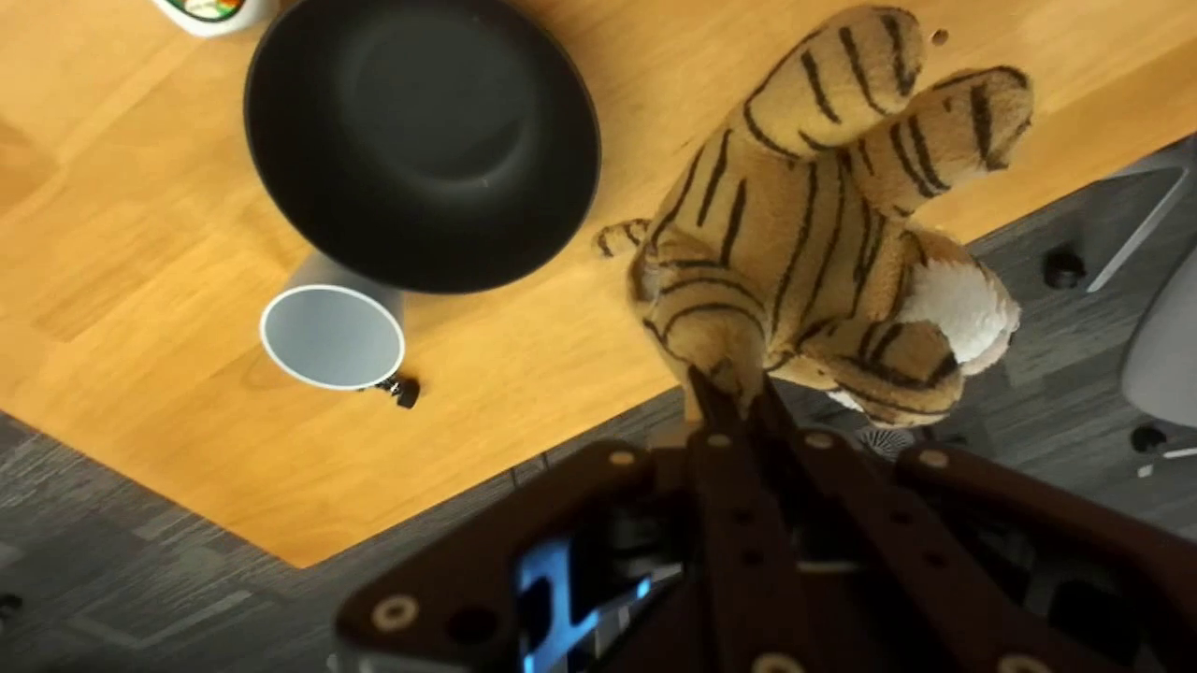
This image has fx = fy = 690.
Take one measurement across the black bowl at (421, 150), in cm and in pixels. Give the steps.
Physical size: about 17.2 cm
Opposite edges: (249, 147), (599, 147)
Apparent size = 599 - 249 = 350 px
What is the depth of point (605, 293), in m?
0.489
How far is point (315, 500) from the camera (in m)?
0.626
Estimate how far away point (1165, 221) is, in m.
1.412
